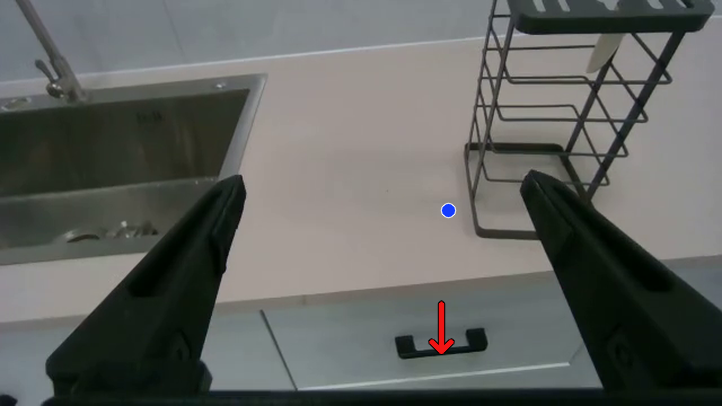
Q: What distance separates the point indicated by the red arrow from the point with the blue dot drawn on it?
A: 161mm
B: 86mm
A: A: 161mm
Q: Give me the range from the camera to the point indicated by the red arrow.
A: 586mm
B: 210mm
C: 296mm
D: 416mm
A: D: 416mm
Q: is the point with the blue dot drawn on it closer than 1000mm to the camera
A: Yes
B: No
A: A: Yes
